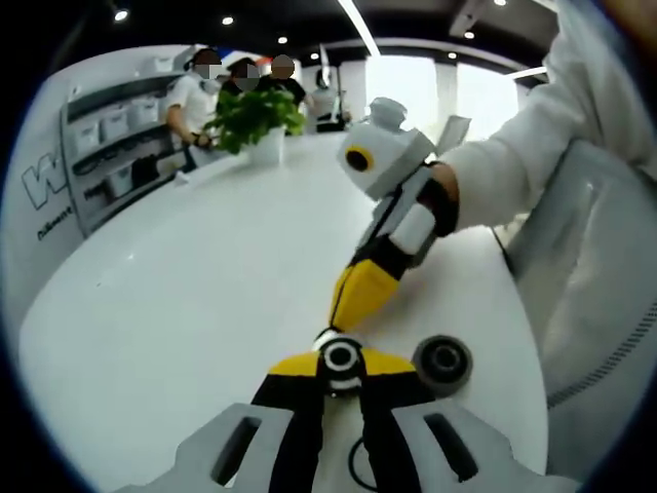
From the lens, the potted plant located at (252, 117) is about 0.545 metres away.
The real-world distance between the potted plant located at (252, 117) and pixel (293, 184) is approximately 0.320 metres.
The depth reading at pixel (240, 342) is 0.149 metres.
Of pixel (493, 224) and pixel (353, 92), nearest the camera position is pixel (493, 224).
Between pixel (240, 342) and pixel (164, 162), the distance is 2.428 metres.
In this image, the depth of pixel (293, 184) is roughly 0.464 metres.
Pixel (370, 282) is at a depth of 0.130 metres.
